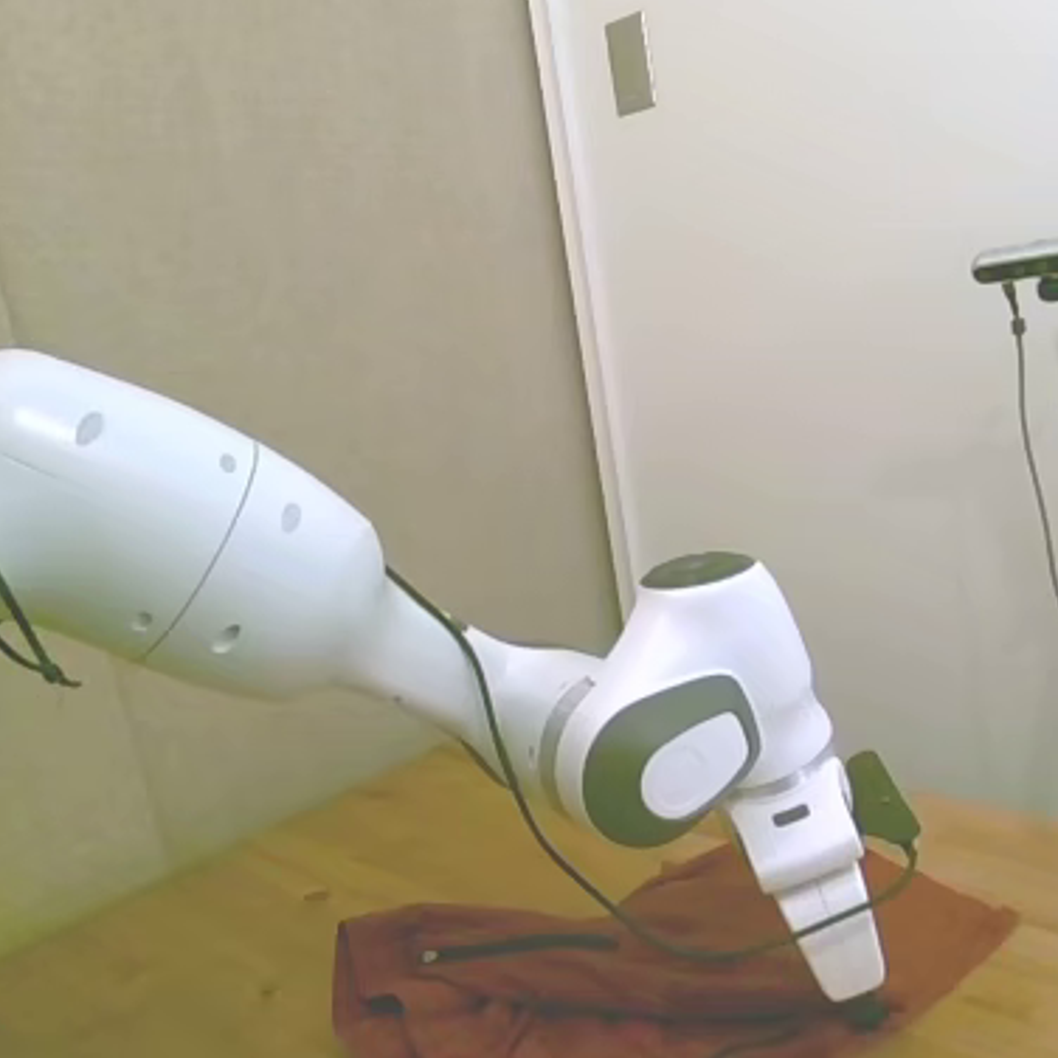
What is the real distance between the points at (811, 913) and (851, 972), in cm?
4.3
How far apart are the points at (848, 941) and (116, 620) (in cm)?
41.2
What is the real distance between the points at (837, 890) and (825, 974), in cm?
5.0
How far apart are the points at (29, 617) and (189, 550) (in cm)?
6.8
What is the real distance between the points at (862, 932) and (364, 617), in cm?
32.9
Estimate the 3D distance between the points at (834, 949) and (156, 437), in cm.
43.7
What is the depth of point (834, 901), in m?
0.619
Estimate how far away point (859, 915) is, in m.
0.618
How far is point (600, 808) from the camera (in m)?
0.576
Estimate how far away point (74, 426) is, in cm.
41.3
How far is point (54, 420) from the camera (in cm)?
40.9
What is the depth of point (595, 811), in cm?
57.8
